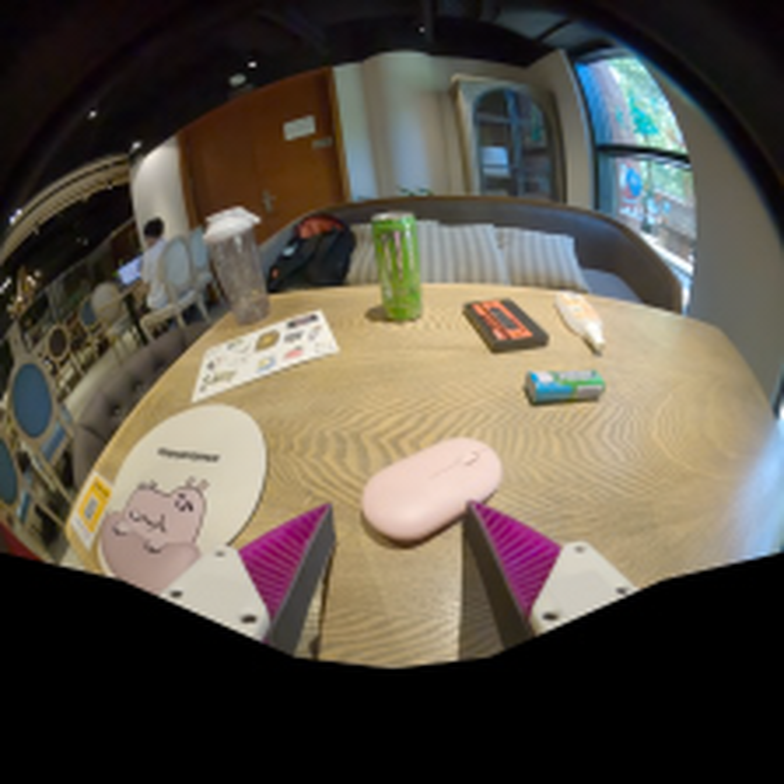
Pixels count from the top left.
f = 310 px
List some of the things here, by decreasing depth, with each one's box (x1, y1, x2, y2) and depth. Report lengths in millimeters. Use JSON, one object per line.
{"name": "blue white chair", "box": [189, 228, 224, 298], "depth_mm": 2482}
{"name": "blue white chair", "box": [140, 234, 210, 340], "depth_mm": 2108}
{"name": "black backpack", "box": [266, 214, 357, 294], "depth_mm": 1259}
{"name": "striped pillow", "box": [346, 220, 511, 284], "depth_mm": 1059}
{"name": "striped pillow", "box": [497, 228, 588, 294], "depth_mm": 1005}
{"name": "white sticker sheet", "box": [192, 312, 340, 402], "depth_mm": 416}
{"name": "clear plastic cup", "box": [203, 206, 270, 326], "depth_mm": 399}
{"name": "black orange cassette tape", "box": [462, 301, 550, 354], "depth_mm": 361}
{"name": "green beverage can", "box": [371, 214, 420, 322], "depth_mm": 348}
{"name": "green battery", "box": [525, 371, 606, 402], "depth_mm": 262}
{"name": "round white mouse pad", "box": [102, 406, 266, 553], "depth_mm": 243}
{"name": "pink computer mouse", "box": [360, 438, 500, 542], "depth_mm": 191}

